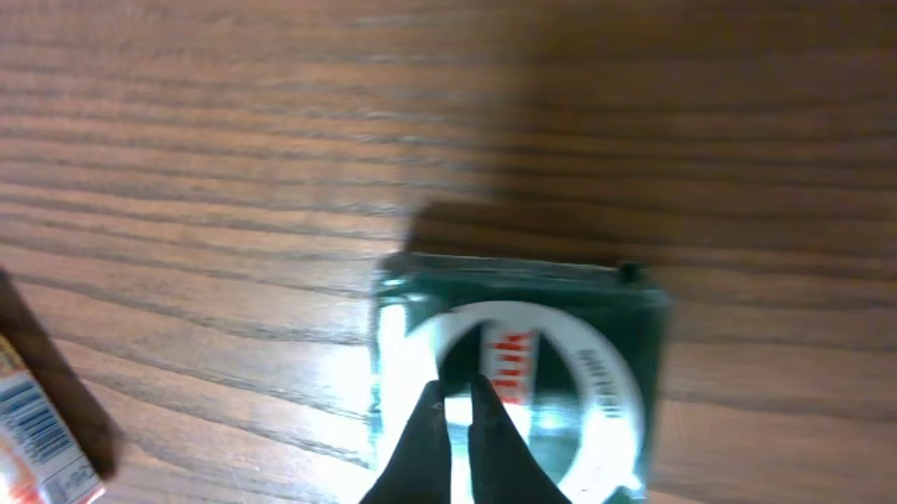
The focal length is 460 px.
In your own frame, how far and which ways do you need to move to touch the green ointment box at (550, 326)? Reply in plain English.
It needs 22 mm to the right, 16 mm up and 9 mm forward.
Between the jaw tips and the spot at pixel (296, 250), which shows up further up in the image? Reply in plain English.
The spot at pixel (296, 250) is further up in the image.
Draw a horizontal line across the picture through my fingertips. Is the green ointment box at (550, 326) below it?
No.
